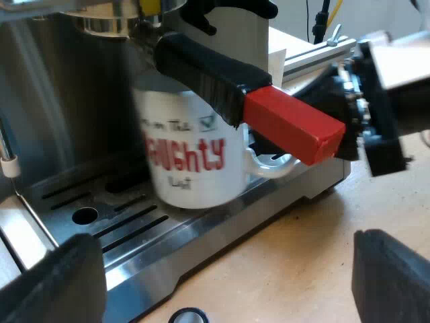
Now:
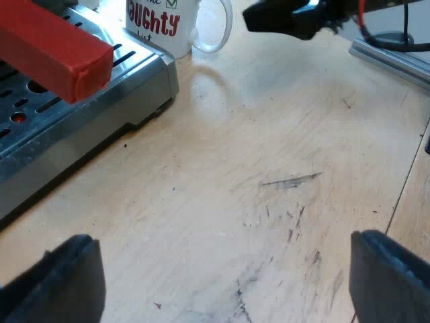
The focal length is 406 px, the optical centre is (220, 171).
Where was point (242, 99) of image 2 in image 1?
[414, 186]
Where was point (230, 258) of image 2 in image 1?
out of view
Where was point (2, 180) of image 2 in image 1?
[205, 231]
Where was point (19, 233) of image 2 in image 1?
[207, 280]
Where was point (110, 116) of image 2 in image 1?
[290, 189]
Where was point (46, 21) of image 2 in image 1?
[295, 105]
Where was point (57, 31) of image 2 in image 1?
[304, 112]
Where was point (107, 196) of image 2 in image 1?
[279, 261]
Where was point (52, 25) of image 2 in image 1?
[299, 108]
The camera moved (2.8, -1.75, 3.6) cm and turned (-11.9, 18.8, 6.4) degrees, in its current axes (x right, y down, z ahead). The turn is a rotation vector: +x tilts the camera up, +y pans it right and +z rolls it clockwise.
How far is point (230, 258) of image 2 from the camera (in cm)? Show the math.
Match in image 1: out of view, so can't triangulate
Depth ~ 31.6 cm
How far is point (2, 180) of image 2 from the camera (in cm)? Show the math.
Match in image 1: (205, 231)
Lens distortion: small
With the camera's turn undone = (205, 231) rotated by (11.9, -18.8, -6.4) degrees = (68, 156)
Disparity in x = 68 - 2 = 66 px
Pixels from centre = 68 - 220 = -152 px
Depth = (focal length * move right - pixels from centre * move ahead) / disparity = (406 * 2.8 - (-152) * 3.6) / 66 = (1136.8 - (-547.2)) / 66 = 1684 / 66 = 25.5 cm
